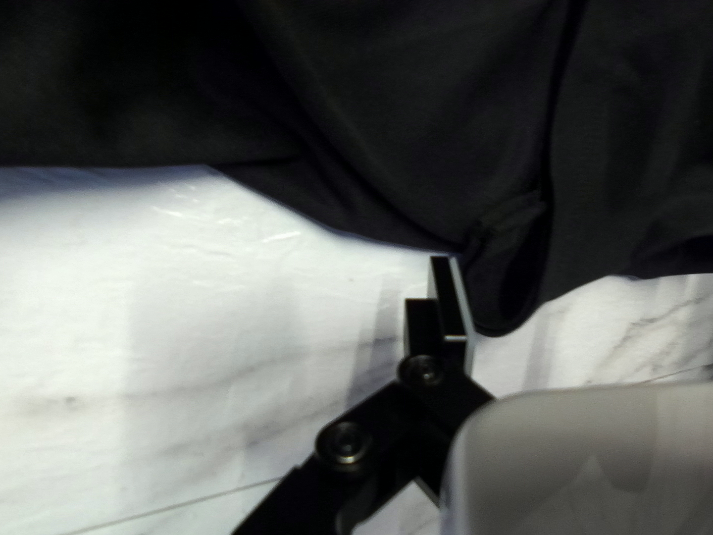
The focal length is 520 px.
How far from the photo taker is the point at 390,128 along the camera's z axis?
0.161 m

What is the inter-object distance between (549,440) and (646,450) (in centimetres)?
1.3

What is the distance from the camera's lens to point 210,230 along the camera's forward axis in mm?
156

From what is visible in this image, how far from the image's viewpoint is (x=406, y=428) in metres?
0.099

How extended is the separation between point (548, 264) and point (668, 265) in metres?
0.127

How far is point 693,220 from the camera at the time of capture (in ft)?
0.826

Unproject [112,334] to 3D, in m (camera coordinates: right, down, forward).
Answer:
(-0.067, 0.018, 0.146)

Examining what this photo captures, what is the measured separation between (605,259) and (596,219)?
0.109 feet

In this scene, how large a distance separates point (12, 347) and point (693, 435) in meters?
0.146

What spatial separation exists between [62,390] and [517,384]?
0.198 meters

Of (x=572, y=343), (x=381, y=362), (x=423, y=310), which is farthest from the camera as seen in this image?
(x=572, y=343)

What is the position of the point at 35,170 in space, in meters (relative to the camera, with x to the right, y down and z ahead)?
(-0.077, -0.023, 0.129)

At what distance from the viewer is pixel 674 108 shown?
0.210 m

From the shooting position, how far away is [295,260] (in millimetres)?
173

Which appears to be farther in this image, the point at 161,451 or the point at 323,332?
the point at 323,332

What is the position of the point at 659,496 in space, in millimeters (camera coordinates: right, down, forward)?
(37, 28, 62)

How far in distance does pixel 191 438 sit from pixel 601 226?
0.191 metres

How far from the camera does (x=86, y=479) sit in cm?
15.0

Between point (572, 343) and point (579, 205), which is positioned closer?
point (579, 205)

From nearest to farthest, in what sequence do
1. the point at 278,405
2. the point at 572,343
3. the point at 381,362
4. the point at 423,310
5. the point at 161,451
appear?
the point at 423,310, the point at 161,451, the point at 278,405, the point at 381,362, the point at 572,343

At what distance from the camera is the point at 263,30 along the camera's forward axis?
0.389ft

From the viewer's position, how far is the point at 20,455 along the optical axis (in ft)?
0.457

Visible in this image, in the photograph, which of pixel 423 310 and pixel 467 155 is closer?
pixel 423 310
